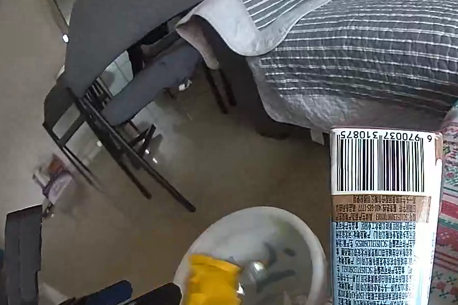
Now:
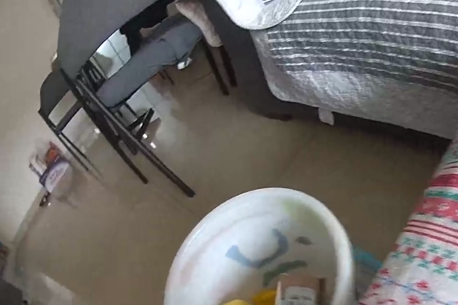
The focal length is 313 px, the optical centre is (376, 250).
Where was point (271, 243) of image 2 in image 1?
[262, 254]
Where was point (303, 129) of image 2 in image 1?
[297, 148]
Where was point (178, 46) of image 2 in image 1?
[179, 70]
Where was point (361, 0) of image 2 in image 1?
[344, 29]
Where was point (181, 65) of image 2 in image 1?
[182, 87]
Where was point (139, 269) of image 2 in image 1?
[143, 280]
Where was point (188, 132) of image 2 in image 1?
[189, 150]
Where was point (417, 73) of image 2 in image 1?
[397, 97]
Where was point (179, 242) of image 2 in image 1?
[180, 255]
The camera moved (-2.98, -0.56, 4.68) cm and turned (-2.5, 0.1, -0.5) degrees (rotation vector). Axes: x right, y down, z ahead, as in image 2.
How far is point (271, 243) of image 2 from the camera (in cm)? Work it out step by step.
Match in image 1: (262, 254)
Lens distortion: too large to triangulate
Estimated depth: about 34.8 cm
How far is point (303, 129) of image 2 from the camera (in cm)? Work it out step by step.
Match in image 1: (297, 148)
Lens distortion: too large to triangulate
Estimated depth: about 82.3 cm
